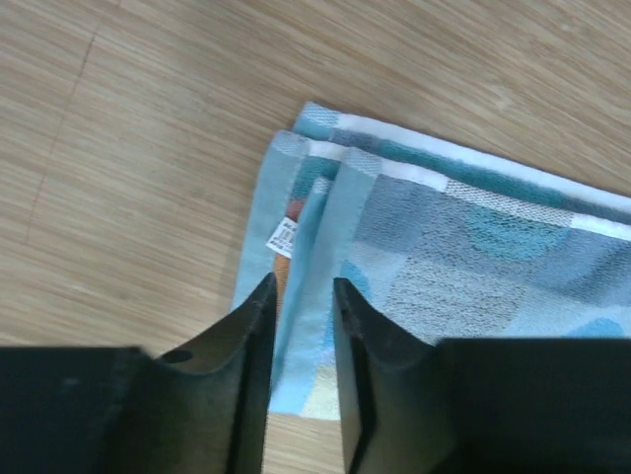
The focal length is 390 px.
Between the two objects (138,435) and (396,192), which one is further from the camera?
(396,192)

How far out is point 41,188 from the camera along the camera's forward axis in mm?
169

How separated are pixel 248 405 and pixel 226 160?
0.109 meters

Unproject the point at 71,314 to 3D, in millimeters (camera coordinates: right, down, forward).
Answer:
(-127, 39, 199)

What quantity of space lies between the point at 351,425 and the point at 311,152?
0.102m

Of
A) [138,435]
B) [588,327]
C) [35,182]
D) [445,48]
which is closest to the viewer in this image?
[138,435]

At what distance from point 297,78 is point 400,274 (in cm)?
9.4

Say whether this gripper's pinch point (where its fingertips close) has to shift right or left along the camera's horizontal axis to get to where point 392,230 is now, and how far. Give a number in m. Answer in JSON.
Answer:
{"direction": "right", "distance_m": 0.037}

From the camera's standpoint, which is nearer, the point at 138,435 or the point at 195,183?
the point at 138,435

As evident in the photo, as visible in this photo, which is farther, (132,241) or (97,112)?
(132,241)

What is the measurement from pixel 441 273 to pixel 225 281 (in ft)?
0.339

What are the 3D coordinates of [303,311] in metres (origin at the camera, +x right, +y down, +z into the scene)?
(-0.006, 0.033, 0.178)

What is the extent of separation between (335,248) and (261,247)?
1.30 inches

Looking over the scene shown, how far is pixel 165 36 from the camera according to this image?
143 millimetres

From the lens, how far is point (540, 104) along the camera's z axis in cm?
15.6

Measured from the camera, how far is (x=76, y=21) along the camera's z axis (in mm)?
141

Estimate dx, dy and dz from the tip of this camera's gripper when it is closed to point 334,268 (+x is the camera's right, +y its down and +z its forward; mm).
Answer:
(11, -6, 21)

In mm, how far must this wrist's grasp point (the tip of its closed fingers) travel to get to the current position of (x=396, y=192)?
55

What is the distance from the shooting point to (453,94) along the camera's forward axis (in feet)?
0.506

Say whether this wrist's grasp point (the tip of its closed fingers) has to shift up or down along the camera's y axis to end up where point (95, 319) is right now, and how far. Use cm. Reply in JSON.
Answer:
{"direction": "down", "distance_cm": 2.4}

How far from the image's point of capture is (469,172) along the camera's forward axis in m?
0.165

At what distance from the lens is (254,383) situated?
0.305ft

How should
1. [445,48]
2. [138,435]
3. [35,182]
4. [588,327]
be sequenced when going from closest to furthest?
[138,435] < [445,48] < [35,182] < [588,327]

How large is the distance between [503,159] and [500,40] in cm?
4.7

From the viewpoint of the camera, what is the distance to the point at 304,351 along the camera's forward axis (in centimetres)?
18.5

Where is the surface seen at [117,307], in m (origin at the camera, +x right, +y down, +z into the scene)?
(-0.102, 0.035, 0.198)

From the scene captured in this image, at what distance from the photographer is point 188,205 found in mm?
173
